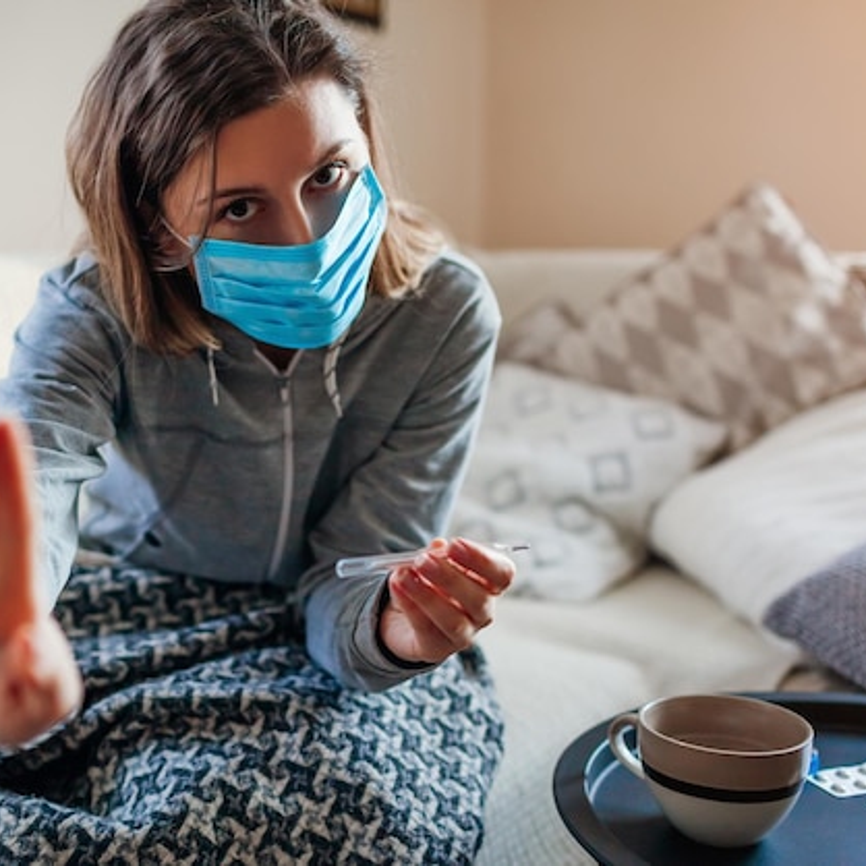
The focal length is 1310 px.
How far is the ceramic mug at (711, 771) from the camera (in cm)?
79.8
